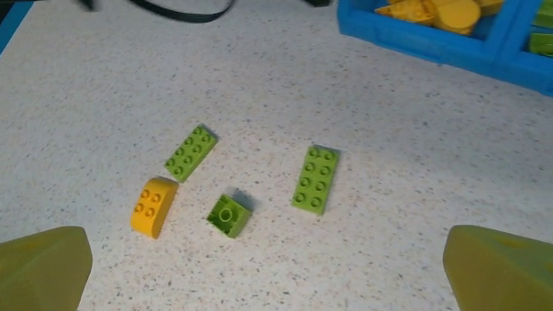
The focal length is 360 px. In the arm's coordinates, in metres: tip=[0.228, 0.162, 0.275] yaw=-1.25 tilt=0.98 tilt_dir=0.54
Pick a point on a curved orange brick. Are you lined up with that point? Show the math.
Curved orange brick: pixel (154, 206)
Spot straight below the gripper: (359, 281)
Offset right in the picture ≈ -0.207 m
Offset up in the picture ≈ 0.078 m
Picture right, in the arm's axes = (cos(yaw), sin(yaw)) = (cos(-1.25), sin(-1.25)) = (0.315, -0.949)
Picture up, in the arm's axes = (-sin(yaw), cos(yaw)) = (0.949, 0.315)
Move = offset right · picture right + offset up · picture up = -0.207 · (0.315, -0.949) + 0.078 · (0.949, 0.315) = (0.009, 0.221) m
Goal = tip + move = (0.228, 0.162) + (0.009, 0.221) = (0.237, 0.383) m
Distance to move = √(0.009² + 0.221²) = 0.221 m
Lined up (within 0.02 m)? 0.221 ≥ 0.02, so no
